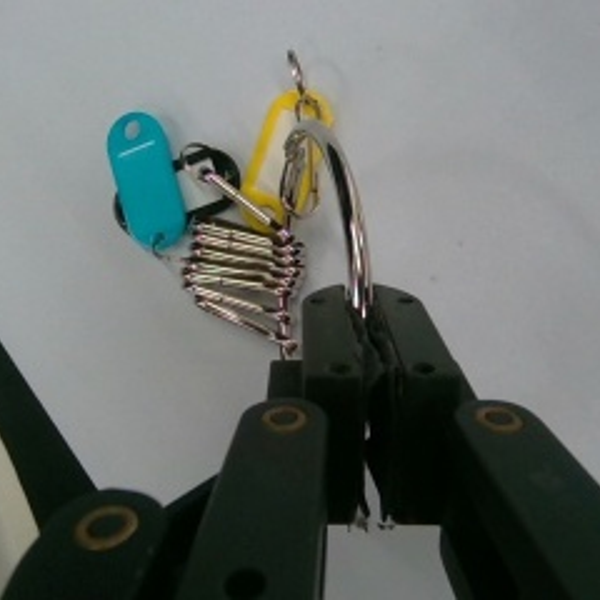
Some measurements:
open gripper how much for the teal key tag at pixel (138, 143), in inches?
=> approx. 0.8 in
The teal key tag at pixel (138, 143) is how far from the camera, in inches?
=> approx. 7.3 in
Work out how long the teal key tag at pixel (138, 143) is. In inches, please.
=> approx. 1.9 in
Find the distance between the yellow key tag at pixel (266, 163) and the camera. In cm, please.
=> approx. 17.9 cm
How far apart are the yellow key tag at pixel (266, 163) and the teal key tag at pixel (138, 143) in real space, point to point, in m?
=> approx. 0.045 m
